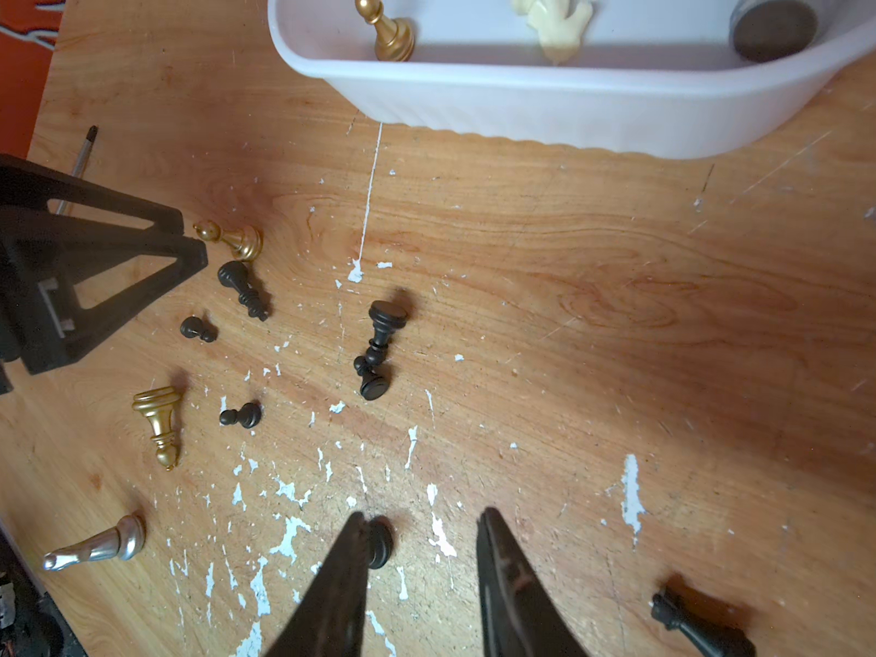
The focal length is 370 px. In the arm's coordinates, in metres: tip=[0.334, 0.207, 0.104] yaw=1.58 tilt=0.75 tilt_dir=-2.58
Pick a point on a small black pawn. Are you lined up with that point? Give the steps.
Small black pawn: at (381, 540)
Going straight down, the gripper lands at: (509, 464)
Error right in the picture ≈ -0.066 m
Error up in the picture ≈ -0.040 m
Picture right, in the arm's axes = (cos(yaw), sin(yaw)) = (cos(1.58), sin(1.58)) = (-0.009, 1.000)
Picture up, in the arm's axes = (-sin(yaw), cos(yaw)) = (-1.000, -0.009)
Move = error right * picture right + error up * picture up = -0.066 * (-0.009, 1.000) + (-0.040) * (-1.000, -0.009) = (0.041, -0.066) m
Target = tip + move = (0.334, 0.207) + (0.041, -0.066) = (0.375, 0.141) m
Distance to move = sqrt(0.041^2 + (-0.066)^2) = 0.078 m
Lined up (within 0.02 m)? 0.078 >= 0.02, so no
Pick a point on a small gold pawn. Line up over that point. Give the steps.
Small gold pawn: at (391, 34)
Going straight down, the gripper lands at: (509, 464)
Error right in the picture ≈ -0.055 m
Error up in the picture ≈ 0.218 m
Picture right, in the arm's axes = (cos(yaw), sin(yaw)) = (cos(1.58), sin(1.58)) = (-0.009, 1.000)
Picture up, in the arm's axes = (-sin(yaw), cos(yaw)) = (-1.000, -0.009)
Move = error right * picture right + error up * picture up = -0.055 * (-0.009, 1.000) + 0.218 * (-1.000, -0.009) = (-0.218, -0.057) m
Target = tip + move = (0.334, 0.207) + (-0.218, -0.057) = (0.116, 0.150) m
Distance to move = sqrt((-0.218)^2 + (-0.057)^2) = 0.225 m
Lined up to begin with (within 0.02 m)? 0.225 >= 0.02, so no
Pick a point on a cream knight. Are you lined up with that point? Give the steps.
Cream knight: at (557, 29)
Going straight down, the gripper lands at: (509, 464)
Error right in the picture ≈ 0.033 m
Error up in the picture ≈ 0.188 m
Picture right, in the arm's axes = (cos(yaw), sin(yaw)) = (cos(1.58), sin(1.58)) = (-0.009, 1.000)
Picture up, in the arm's axes = (-sin(yaw), cos(yaw)) = (-1.000, -0.009)
Move = error right * picture right + error up * picture up = 0.033 * (-0.009, 1.000) + 0.188 * (-1.000, -0.009) = (-0.188, 0.031) m
Target = tip + move = (0.334, 0.207) + (-0.188, 0.031) = (0.146, 0.238) m
Distance to move = sqrt((-0.188)^2 + 0.031^2) = 0.191 m
Lined up (within 0.02 m)? 0.191 >= 0.02, so no
